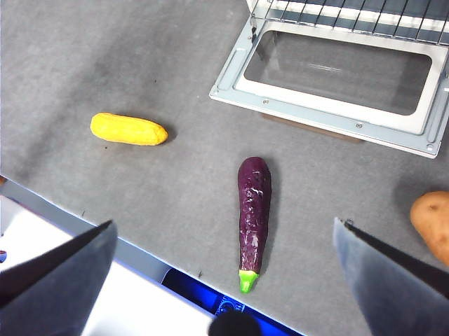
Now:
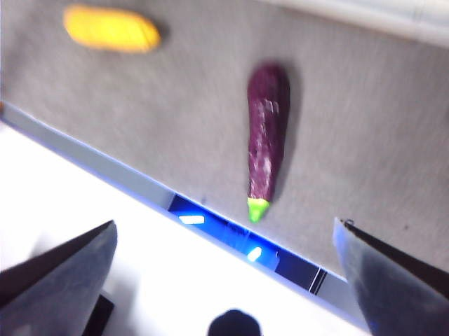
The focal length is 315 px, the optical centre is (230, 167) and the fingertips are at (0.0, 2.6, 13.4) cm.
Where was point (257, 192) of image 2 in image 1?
[247, 264]
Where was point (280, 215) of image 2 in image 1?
[267, 287]
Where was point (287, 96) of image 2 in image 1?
[269, 184]
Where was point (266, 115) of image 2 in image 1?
[253, 199]
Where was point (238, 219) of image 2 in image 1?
[231, 292]
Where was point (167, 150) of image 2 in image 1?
[169, 230]
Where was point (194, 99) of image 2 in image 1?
[194, 185]
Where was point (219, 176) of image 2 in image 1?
[214, 252]
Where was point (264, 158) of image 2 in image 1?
[252, 235]
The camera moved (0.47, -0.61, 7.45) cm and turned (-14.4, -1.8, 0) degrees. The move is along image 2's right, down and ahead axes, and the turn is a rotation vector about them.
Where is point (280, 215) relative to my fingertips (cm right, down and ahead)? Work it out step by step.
Same point in image 1: (267, 287)
Lens distortion: small, but the point shifts too little to triangulate reliably
Depth ≈ 33.7 cm
Right of the camera = (x - centre x) * depth / focal length = (280 - 230) * 33.7 / 315 = 5.3 cm
Down from the camera = (y - centre y) * depth / focal length = (215 - 167) * 33.7 / 315 = 5.1 cm
Offset = (right, down, depth) - fingertips = (5.3, 5.1, 33.7) - (0.0, 2.6, 13.4) = (5.3, 2.5, 20.3) cm
Between the fingers? no
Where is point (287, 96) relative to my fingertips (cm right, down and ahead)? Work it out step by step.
Same point in image 1: (269, 184)
Lens distortion: small
Corrected for the turn = (269, 184) rotated by (14.4, 1.8, 0) degrees = (280, 104)
Shift in y = 104 - 96 = 8 px, too small to triangulate
Depth ≈ 32.3 cm
Right of the camera = (x - centre x) * depth / focal length = (287 - 230) * 32.3 / 315 = 5.8 cm
Down from the camera = (y - centre y) * depth / focal length = (96 - 167) * 32.3 / 315 = -7.3 cm
Offset = (right, down, depth) - fingertips = (5.8, -7.3, 32.3) - (0.0, 2.6, 13.4) = (5.8, -9.9, 18.9) cm
Between the fingers? no
